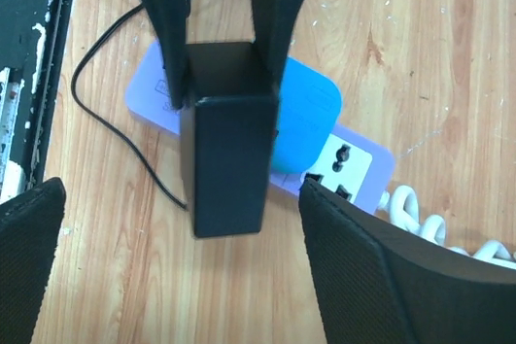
What's the depth to the purple power strip at [148, 95]?

23.6 cm.

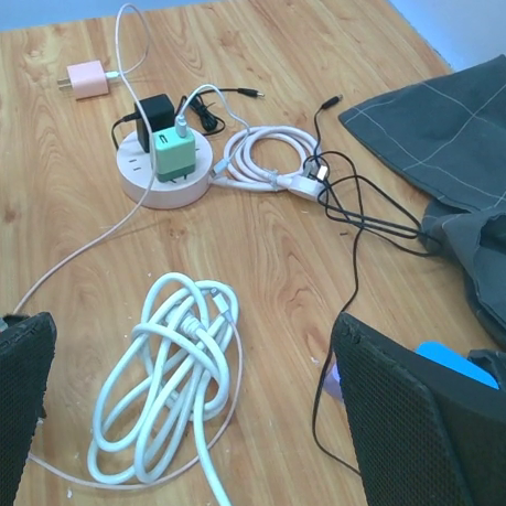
What's the depth to the black adapter at [159, 107]?

46.3 cm.

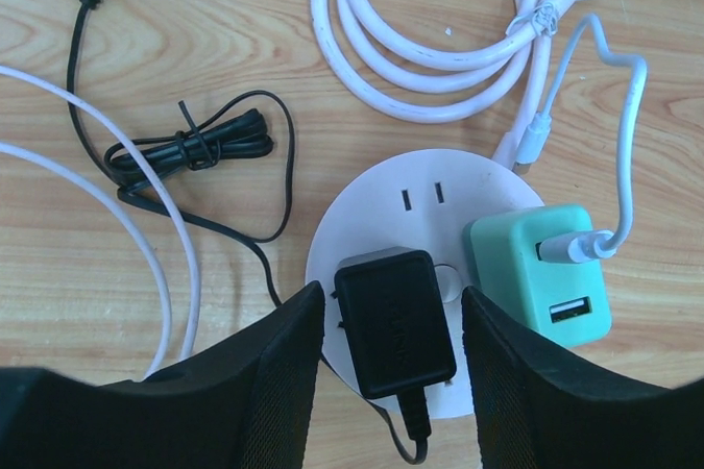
What's the depth to the black plug at [386, 279]?

11.5 cm.

